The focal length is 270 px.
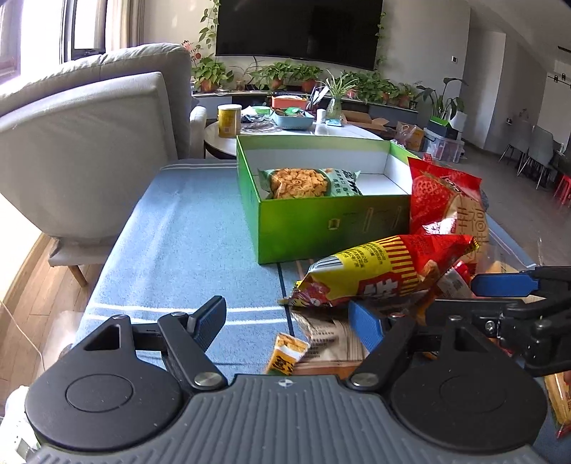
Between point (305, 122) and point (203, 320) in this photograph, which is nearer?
point (203, 320)

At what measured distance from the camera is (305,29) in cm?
192.6

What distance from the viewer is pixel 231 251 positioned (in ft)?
0.871

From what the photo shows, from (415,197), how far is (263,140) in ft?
0.783

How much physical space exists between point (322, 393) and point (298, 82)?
260.1 cm

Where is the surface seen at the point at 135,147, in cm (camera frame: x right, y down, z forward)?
(-29.4, -18.1, 44.4)

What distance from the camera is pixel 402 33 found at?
2.068 meters

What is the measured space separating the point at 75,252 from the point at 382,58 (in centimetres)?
304.7

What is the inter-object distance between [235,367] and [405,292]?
124 mm

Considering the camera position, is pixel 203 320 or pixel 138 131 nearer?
pixel 203 320

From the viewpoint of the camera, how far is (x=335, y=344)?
0.494ft

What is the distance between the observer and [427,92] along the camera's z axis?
242.2 centimetres

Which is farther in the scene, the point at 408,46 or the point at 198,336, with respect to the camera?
the point at 408,46

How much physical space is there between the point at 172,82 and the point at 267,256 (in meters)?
0.458

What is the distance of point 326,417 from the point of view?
0.047m

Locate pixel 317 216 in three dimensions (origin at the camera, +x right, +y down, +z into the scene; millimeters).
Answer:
(29, -21, 237)

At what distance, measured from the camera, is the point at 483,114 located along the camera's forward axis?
3041 mm

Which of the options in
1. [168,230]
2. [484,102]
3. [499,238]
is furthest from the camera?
[484,102]

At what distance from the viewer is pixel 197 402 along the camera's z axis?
5.0 centimetres

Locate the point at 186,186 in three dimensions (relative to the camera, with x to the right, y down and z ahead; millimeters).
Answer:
(-145, -79, 371)

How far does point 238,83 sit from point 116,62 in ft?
6.712

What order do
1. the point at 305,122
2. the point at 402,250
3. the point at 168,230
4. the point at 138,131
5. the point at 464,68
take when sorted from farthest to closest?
the point at 464,68
the point at 305,122
the point at 138,131
the point at 168,230
the point at 402,250

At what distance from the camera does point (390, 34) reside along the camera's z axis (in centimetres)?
206.7
